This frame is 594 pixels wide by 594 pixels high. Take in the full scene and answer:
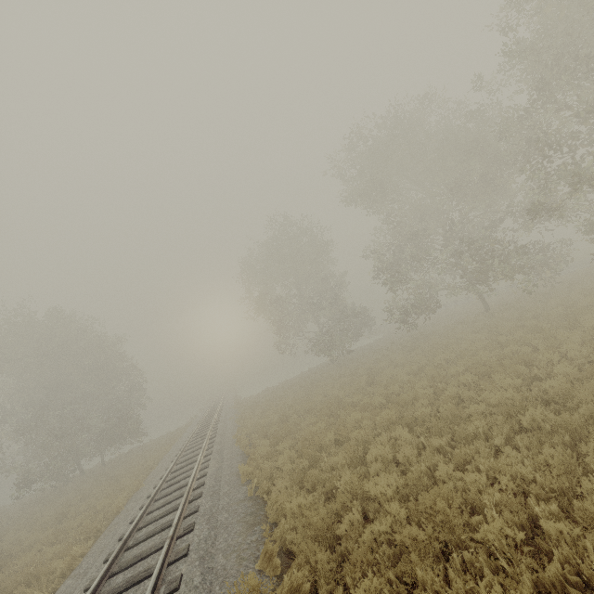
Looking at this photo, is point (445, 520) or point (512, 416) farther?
point (512, 416)

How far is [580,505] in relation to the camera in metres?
4.26

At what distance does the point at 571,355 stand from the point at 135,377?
112 ft

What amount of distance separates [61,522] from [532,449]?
21215mm

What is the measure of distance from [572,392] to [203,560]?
884cm

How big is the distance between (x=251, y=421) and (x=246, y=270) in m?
18.5

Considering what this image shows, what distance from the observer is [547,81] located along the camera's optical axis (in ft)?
40.4

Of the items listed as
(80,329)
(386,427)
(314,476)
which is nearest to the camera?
(314,476)

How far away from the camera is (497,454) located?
6.57 metres

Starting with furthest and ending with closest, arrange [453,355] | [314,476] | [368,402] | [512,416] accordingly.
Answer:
1. [453,355]
2. [368,402]
3. [314,476]
4. [512,416]

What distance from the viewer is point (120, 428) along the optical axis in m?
27.8

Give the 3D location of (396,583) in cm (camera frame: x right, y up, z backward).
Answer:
(146, -420, -436)

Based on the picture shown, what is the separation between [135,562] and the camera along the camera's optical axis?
7043 millimetres

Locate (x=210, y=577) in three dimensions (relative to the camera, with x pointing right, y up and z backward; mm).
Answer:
(-1640, -5306, -5613)

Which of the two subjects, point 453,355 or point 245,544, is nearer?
point 245,544

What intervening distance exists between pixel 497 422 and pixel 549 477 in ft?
7.23

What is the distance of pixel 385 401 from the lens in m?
12.1

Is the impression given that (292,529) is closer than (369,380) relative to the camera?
Yes

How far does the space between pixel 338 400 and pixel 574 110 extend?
17.3 metres

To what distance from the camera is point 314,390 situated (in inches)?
892

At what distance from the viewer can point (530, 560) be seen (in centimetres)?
402

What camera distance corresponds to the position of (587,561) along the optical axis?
3480mm
